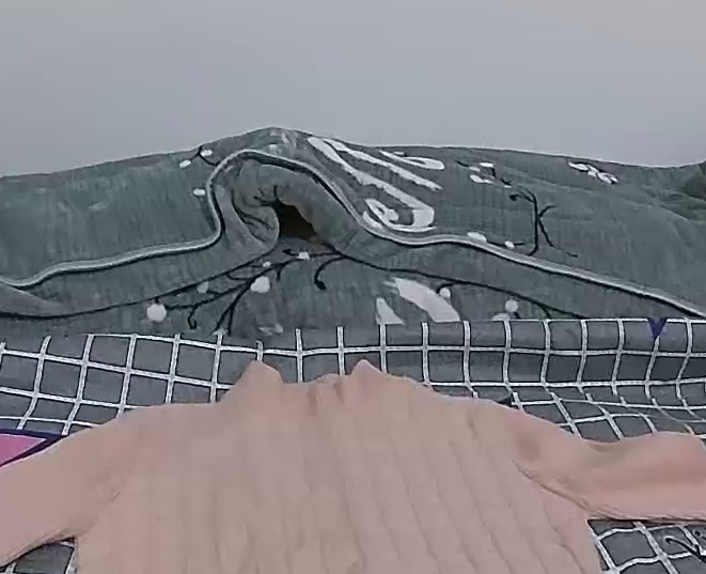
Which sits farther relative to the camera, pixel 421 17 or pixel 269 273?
pixel 421 17

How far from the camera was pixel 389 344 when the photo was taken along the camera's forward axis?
65.4 cm

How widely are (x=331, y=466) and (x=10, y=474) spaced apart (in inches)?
10.02

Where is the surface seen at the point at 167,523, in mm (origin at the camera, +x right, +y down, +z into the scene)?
(-126, 159, 415)

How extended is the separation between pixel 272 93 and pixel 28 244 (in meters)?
0.48

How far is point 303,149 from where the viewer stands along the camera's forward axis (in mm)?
759

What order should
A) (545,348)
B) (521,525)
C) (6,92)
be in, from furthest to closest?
(6,92) > (545,348) > (521,525)

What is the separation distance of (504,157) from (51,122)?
705mm

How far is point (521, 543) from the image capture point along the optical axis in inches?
16.59

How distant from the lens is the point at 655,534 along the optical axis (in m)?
0.44

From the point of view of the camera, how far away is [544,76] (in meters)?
1.00

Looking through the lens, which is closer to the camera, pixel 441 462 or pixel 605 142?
pixel 441 462

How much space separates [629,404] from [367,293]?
29.8 cm

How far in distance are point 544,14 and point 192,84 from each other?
1.845 ft

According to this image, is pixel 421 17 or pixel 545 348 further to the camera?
pixel 421 17

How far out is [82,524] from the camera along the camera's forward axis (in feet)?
1.33

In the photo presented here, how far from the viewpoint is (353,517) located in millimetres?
438

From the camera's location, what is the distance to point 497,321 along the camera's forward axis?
65.7 centimetres

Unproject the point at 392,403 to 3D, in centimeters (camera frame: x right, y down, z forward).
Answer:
(3.6, 10.3, 58.2)

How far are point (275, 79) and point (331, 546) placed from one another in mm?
771

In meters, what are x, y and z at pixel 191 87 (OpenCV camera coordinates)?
(-0.237, -0.323, 0.985)

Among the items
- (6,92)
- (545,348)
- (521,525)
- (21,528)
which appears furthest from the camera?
(6,92)

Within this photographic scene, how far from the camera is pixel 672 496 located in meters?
0.48
